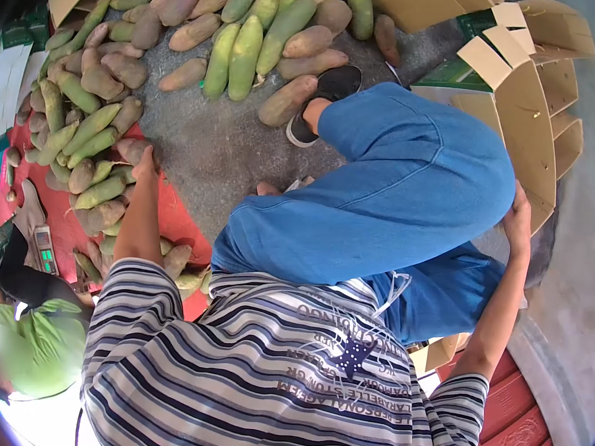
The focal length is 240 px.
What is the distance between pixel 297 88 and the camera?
447 millimetres

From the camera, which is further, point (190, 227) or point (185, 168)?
point (190, 227)

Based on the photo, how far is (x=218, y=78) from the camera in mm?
446

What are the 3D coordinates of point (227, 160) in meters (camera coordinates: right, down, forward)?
(-0.187, -0.165, 0.599)

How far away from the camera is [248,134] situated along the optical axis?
569 mm

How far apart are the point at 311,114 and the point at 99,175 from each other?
0.58 metres

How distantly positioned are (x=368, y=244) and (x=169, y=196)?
62.1cm

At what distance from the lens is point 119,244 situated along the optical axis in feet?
0.94

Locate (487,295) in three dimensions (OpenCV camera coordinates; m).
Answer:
(0.351, 0.138, 0.322)

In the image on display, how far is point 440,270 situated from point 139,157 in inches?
28.69

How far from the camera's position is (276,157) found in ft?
1.97

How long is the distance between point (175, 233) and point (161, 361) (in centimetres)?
64.3

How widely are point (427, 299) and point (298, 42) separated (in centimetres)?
54.5

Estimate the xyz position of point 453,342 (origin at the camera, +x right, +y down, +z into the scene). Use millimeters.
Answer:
(678, 535, 781)

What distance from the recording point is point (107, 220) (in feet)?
1.68

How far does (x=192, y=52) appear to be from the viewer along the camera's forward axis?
0.44 metres

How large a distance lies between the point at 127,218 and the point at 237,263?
8.14 inches

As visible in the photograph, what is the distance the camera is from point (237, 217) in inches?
13.82

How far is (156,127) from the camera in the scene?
20.60 inches
